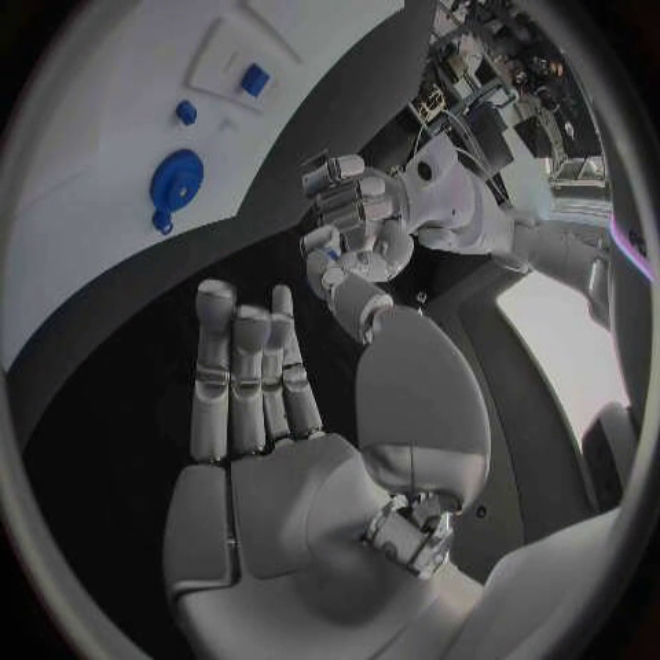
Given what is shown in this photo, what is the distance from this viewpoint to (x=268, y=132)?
192 mm

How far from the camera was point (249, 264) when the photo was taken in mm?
912

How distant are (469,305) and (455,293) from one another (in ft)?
1.283

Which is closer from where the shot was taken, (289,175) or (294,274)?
(289,175)

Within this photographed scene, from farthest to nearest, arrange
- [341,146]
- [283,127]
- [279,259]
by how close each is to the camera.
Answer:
[279,259]
[341,146]
[283,127]

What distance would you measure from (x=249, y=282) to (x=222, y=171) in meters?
0.736

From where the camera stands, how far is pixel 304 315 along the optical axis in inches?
41.48

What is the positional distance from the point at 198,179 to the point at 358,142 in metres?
0.492

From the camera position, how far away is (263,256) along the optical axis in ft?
3.280

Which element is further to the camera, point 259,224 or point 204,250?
point 259,224

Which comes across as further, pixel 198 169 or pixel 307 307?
pixel 307 307

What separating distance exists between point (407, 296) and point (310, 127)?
3011 millimetres

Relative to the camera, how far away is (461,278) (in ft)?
8.309

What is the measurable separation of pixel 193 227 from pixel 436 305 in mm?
3316

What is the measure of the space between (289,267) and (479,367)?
7.185 feet

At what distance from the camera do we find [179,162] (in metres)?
0.109

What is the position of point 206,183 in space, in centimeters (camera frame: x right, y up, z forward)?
(-14.8, 14.7, 17.8)

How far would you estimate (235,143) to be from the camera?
0.165 meters

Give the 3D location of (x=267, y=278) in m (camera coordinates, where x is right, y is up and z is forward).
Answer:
(-0.311, 0.224, 0.974)

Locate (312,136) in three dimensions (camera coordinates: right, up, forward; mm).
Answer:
(-22, 294, 280)

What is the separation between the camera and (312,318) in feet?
3.603

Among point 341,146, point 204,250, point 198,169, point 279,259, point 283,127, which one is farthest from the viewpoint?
point 279,259

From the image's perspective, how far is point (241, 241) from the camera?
16.26 inches
